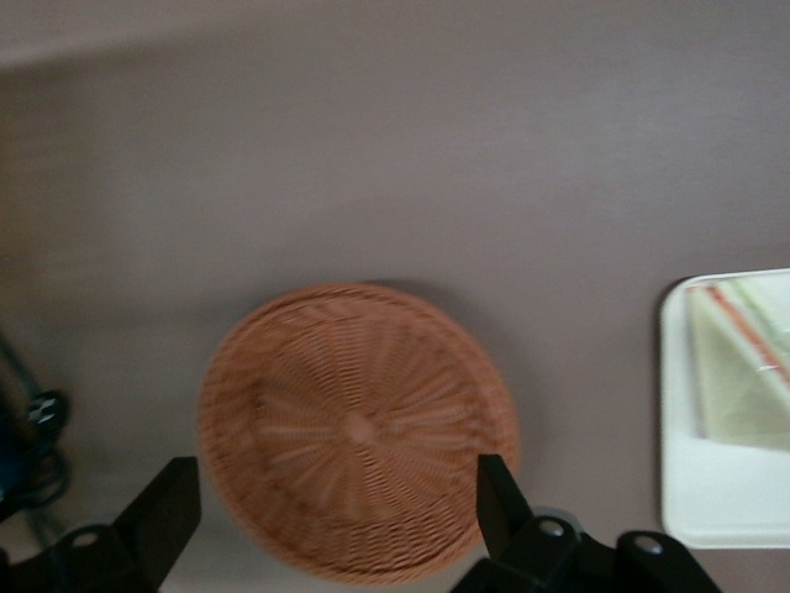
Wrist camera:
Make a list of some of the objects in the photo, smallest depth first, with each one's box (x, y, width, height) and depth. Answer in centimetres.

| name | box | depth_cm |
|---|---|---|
| white tray | [660, 269, 130, 280] | 44.9 |
| round wicker basket | [200, 284, 318, 300] | 47.5 |

